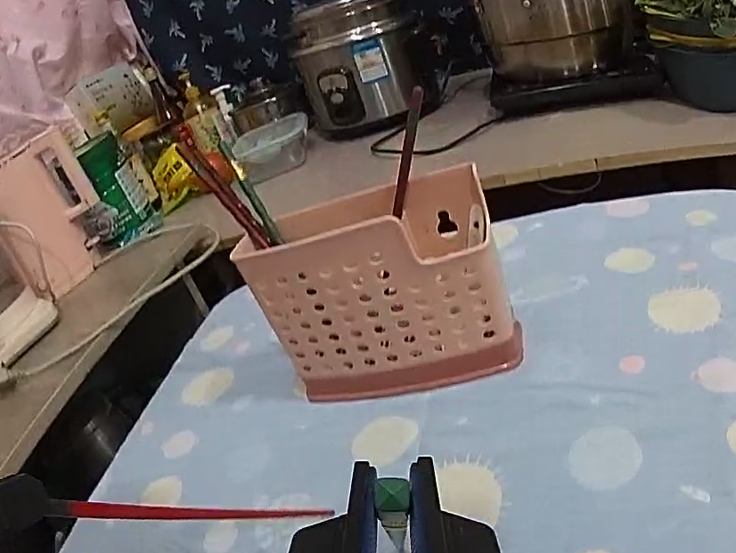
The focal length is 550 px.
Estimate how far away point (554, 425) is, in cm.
35.2
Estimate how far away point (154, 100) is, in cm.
108.8
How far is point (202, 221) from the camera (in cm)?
86.4
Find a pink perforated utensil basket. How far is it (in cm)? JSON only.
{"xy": [373, 301], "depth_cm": 39.0}
